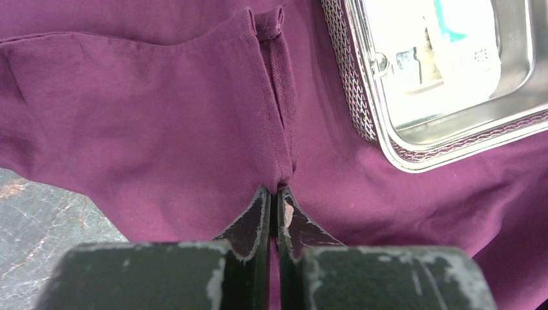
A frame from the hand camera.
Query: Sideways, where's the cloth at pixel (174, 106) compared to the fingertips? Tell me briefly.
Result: 7 cm left, roughly.
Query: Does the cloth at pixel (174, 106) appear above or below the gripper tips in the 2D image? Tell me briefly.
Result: The cloth at pixel (174, 106) appears above the gripper tips in the 2D image.
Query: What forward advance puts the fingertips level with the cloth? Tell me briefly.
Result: That'd be 8 cm.
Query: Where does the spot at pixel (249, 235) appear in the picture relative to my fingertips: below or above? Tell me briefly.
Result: The spot at pixel (249, 235) appears below the fingertips in the picture.
